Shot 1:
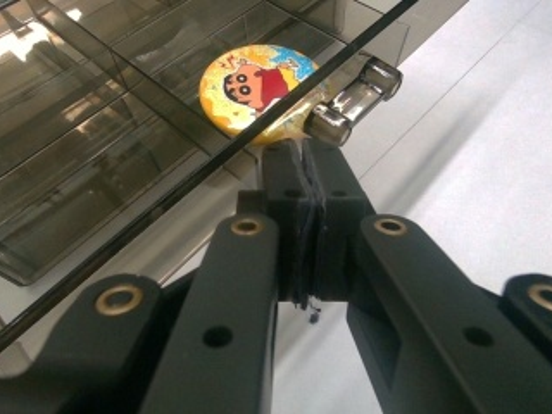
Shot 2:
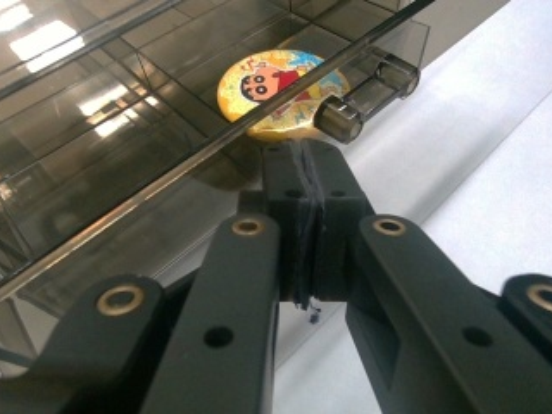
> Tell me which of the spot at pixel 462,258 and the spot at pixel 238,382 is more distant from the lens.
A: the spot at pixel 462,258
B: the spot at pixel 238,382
A
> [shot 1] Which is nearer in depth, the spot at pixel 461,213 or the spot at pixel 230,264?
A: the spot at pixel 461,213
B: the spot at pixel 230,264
B
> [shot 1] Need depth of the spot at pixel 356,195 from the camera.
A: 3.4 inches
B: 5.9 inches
A
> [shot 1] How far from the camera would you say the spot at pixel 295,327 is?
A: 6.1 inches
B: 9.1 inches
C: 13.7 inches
A
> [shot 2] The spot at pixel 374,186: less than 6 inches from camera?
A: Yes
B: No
B
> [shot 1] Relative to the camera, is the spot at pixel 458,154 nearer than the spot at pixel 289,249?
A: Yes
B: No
B
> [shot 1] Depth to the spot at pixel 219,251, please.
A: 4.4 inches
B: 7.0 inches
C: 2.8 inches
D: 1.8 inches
C
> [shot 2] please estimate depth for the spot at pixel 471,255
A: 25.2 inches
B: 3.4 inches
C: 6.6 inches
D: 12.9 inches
C
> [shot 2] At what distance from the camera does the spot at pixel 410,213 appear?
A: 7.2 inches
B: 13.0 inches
A
